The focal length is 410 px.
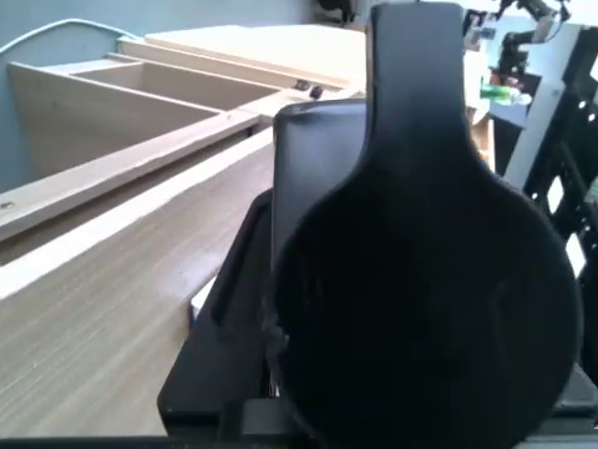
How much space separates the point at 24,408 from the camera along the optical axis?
0.303 metres

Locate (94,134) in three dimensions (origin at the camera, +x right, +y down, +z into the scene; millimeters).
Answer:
(-445, -198, 892)

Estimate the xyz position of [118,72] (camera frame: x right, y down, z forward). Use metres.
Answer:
(-0.468, -0.397, 1.065)

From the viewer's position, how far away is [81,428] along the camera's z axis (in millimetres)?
365

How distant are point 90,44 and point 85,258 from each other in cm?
101.9

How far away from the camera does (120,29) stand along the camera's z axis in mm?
1180

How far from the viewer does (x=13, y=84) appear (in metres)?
0.933

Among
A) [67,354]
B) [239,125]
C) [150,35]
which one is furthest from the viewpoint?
[150,35]

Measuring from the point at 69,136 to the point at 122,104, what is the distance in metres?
0.192

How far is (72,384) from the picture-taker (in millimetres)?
343

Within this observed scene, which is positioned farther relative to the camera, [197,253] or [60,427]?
[197,253]

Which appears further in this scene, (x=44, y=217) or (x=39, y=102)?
(x=39, y=102)

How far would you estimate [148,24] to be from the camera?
1273 mm

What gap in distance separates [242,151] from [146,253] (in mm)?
196

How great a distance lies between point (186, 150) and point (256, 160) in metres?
0.102

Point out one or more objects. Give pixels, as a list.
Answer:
- black box [318,152]

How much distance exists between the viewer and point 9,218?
35.3 cm

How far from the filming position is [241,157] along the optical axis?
19.97 inches
